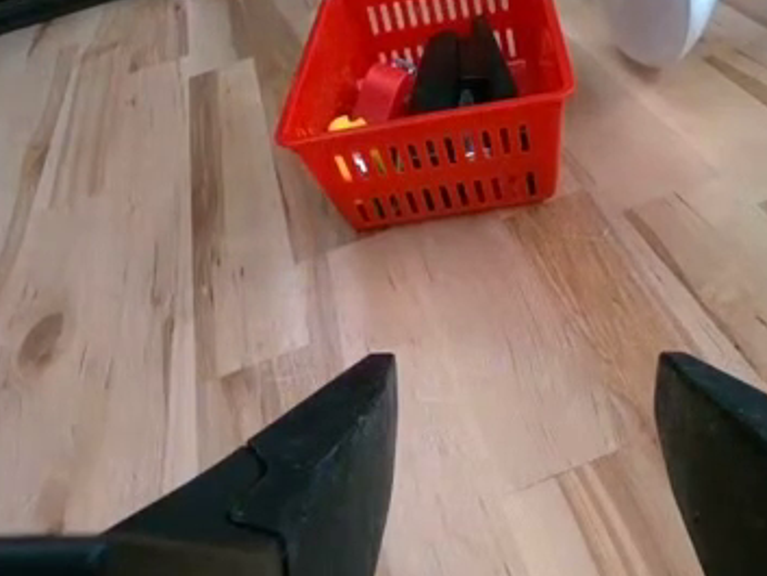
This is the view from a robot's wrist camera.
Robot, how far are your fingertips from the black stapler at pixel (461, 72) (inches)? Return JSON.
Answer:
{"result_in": 10.0}
